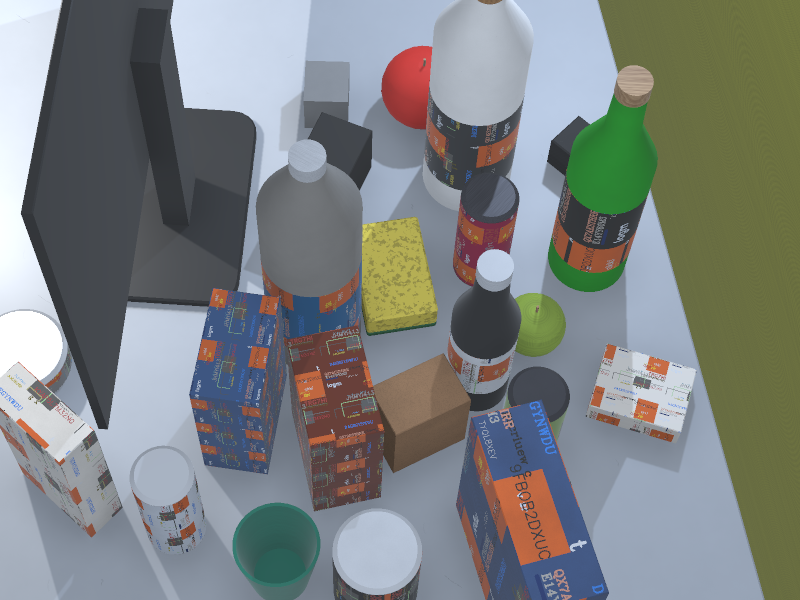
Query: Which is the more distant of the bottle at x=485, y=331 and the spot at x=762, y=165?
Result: The spot at x=762, y=165.
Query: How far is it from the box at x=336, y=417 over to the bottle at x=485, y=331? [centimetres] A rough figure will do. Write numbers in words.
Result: Fifteen centimetres.
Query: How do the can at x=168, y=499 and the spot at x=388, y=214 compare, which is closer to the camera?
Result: The can at x=168, y=499.
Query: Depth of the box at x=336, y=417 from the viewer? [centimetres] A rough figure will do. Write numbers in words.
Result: One hundred thirty-two centimetres.
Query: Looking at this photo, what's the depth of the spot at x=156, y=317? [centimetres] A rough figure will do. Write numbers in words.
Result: One hundred fifty-three centimetres.
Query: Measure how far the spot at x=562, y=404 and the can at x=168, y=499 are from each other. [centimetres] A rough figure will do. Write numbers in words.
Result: Thirty-four centimetres.
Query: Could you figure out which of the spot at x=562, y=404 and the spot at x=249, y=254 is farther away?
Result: The spot at x=249, y=254.
